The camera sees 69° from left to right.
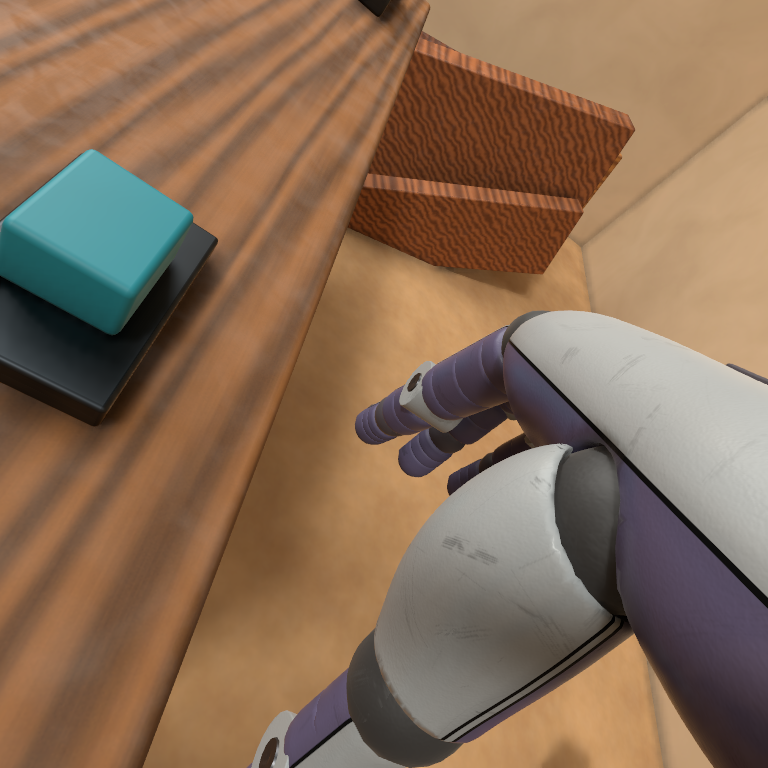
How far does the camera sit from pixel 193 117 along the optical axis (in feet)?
1.908

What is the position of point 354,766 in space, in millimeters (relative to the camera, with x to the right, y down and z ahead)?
(-5, 70, 103)

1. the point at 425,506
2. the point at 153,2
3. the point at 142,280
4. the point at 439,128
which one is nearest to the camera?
the point at 142,280

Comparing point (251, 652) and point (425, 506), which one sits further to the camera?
point (425, 506)

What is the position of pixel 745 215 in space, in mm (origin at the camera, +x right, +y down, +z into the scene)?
(1601, -746, 2476)

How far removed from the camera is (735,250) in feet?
7.935

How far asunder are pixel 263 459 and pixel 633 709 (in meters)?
1.343

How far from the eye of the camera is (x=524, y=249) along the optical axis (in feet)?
7.522

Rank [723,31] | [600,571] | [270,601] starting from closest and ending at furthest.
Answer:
1. [600,571]
2. [270,601]
3. [723,31]

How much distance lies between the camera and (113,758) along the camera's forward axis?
28.1 cm

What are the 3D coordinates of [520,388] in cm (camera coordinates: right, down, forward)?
(2.7, 0.1, 11.2)

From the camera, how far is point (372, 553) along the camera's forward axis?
1.400m

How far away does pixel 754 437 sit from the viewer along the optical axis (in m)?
0.064

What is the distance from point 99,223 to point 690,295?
8.765ft

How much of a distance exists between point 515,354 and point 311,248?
1.636 feet

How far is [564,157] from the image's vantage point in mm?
2099

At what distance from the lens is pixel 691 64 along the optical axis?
2718mm

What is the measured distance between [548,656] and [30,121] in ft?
1.795

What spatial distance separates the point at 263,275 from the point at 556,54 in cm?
289.2

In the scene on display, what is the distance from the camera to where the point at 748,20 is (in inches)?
100.82

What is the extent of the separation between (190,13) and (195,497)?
0.620 m

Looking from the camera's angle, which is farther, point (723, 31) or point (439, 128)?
point (723, 31)
